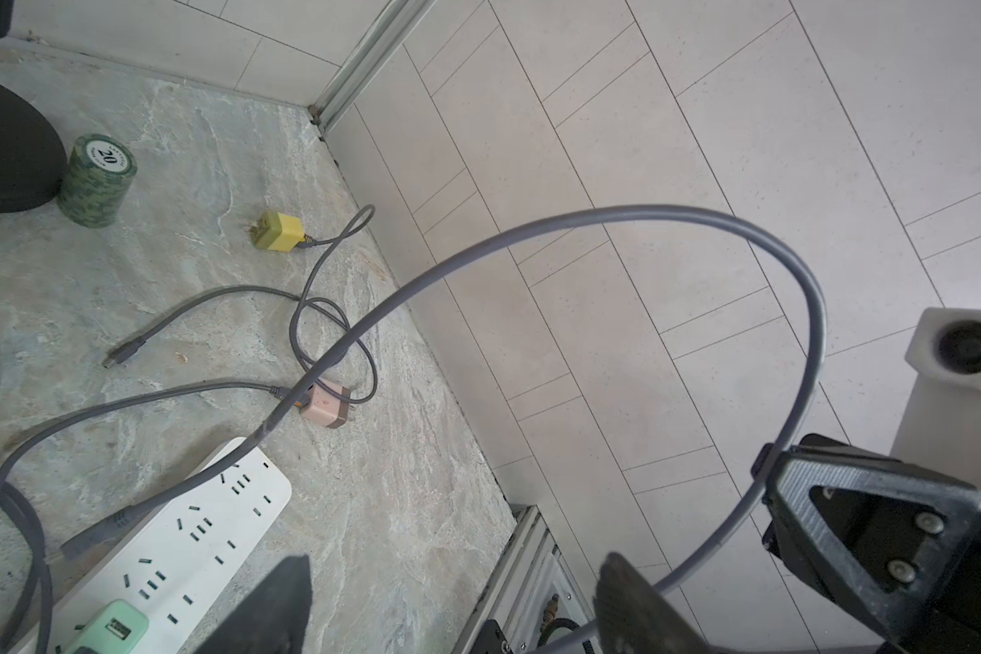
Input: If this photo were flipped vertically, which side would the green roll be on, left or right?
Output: left
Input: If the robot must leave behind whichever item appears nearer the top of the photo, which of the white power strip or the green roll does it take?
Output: the white power strip
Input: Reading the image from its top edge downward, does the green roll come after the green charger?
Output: no
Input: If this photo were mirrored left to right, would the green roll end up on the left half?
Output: no
